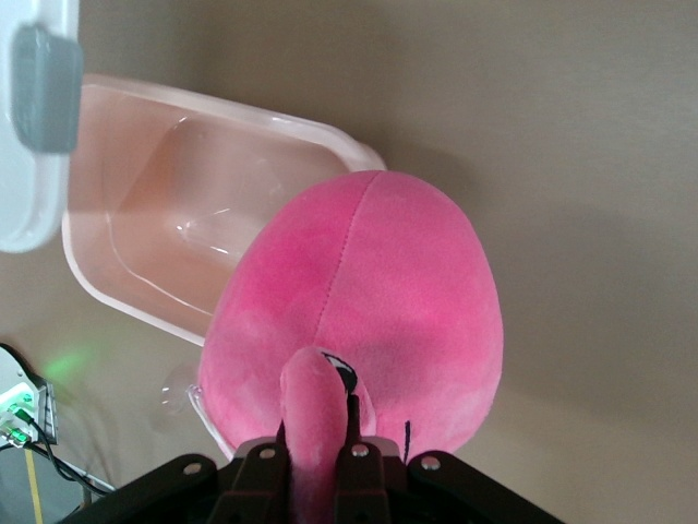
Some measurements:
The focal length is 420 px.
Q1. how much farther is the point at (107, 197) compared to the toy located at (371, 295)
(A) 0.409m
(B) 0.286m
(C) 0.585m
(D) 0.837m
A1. (B) 0.286m

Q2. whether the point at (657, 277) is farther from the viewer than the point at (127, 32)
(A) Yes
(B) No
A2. (B) No

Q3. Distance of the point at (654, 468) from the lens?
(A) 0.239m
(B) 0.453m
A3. (B) 0.453m

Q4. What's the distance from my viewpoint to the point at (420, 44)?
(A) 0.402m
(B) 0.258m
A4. (A) 0.402m

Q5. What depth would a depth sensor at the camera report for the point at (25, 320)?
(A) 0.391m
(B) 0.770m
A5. (B) 0.770m

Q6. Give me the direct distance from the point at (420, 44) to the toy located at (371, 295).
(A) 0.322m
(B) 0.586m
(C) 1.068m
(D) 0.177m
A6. (A) 0.322m

